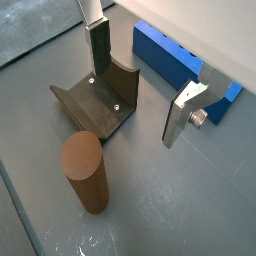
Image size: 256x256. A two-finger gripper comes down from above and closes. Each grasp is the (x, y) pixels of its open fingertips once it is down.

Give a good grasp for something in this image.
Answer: [[60, 189], [111, 154]]

